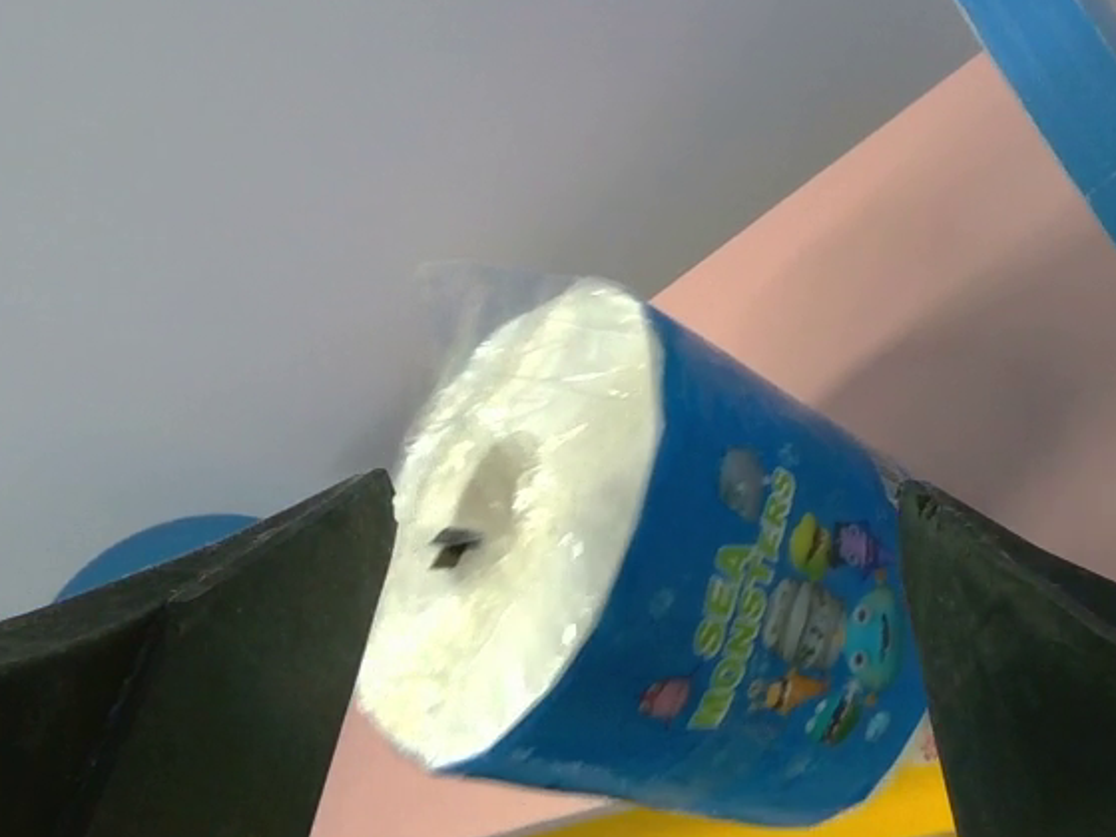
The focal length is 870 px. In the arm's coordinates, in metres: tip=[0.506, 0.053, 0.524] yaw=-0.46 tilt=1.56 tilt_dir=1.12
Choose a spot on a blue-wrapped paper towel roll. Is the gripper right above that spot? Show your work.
Blue-wrapped paper towel roll: at (646, 652)
Spot straight below the gripper: (711, 527)
Offset right in the picture ≈ -0.018 m
Offset up in the picture ≈ -0.018 m
Picture right, in the arm's axes = (cos(yaw), sin(yaw)) = (cos(-0.46), sin(-0.46)) = (0.896, -0.444)
Picture up, in the arm's axes = (-sin(yaw), cos(yaw)) = (0.444, 0.896)
Move = offset right * picture right + offset up * picture up = -0.018 * (0.896, -0.444) + (-0.018) * (0.444, 0.896) = (-0.024, -0.008) m
Goal = tip + move = (0.506, 0.053) + (-0.024, -0.008) = (0.482, 0.045) m
Distance to move = sqrt((-0.024)^2 + (-0.008)^2) = 0.025 m
Lined up (within 0.02 m)? 0.025 >= 0.02, so no
